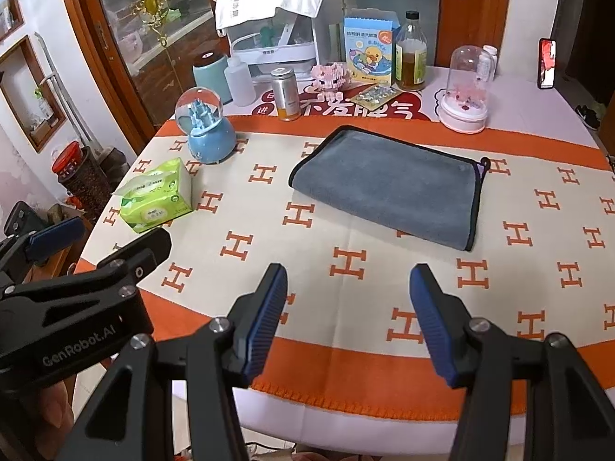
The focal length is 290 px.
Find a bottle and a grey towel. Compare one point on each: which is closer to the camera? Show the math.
Bottle: at (410, 42), depth ≈ 57.1 cm
Grey towel: at (420, 191), depth ≈ 44.5 cm
Comparison: 44.5 < 57.1
Closer: grey towel
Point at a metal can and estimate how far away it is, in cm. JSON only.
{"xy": [283, 78], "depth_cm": 53.4}
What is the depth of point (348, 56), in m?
0.66
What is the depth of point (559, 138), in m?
0.54
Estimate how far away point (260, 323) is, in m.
0.09
